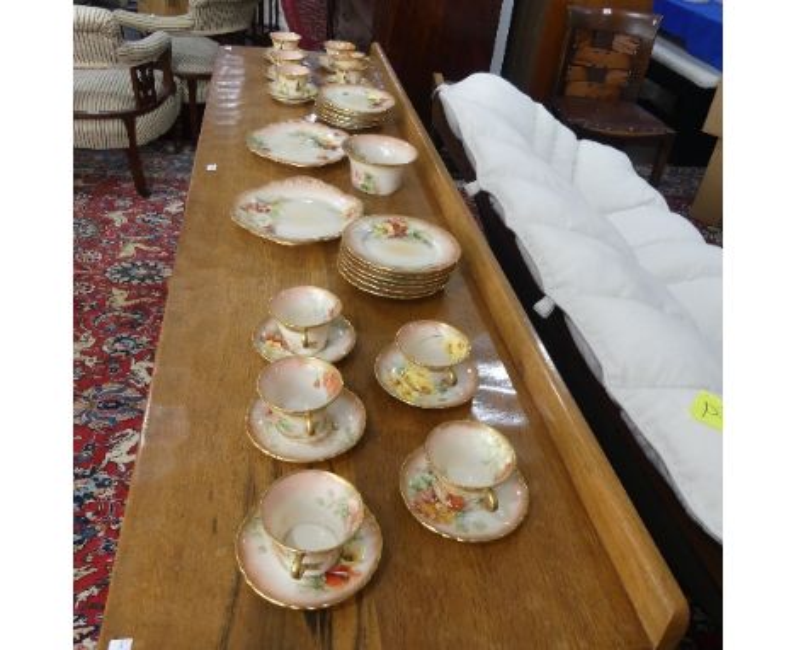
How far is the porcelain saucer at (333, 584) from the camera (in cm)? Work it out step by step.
Opposite edges: (235, 557), (381, 557)
Real size: about 14.2 cm
Size in the image = 381 - 235 = 146 px
Focal length: about 650 px
Depth = focal length * real size / size in the image = 650 * 14.2 / 146 = 63.2 cm
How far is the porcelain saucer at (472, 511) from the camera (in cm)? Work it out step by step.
Opposite edges: (398, 484), (526, 516)
Real size: about 14.5 cm
Size in the image = sqrt((526 - 398)^2 + (516 - 484)^2) = 132 px
Depth = focal length * real size / size in the image = 650 * 14.5 / 132 = 71.4 cm
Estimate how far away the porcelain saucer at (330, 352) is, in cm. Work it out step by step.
Opposite edges: (252, 342), (356, 339)
Real size: about 14.7 cm
Size in the image = sqrt((356 - 252)^2 + (342 - 339)^2) = 104 px
Depth = focal length * real size / size in the image = 650 * 14.7 / 104 = 91.9 cm
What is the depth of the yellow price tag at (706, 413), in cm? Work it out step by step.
Opposite edges: (706, 391), (706, 426)
Real size: about 5.0 cm
Size in the image = 426 - 391 = 35 px
Depth = focal length * real size / size in the image = 650 * 5.0 / 35 = 92.9 cm
